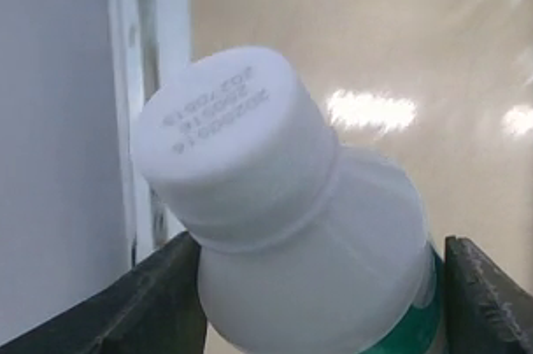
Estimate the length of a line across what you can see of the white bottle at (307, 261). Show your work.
Real span ~ 4.4 cm
Opposite edges: (232, 341), (396, 169)
Span in the image = sqrt((396 - 232)**2 + (341 - 169)**2) = 238 px
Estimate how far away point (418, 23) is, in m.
0.319
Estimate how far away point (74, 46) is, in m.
0.337
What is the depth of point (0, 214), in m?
0.293
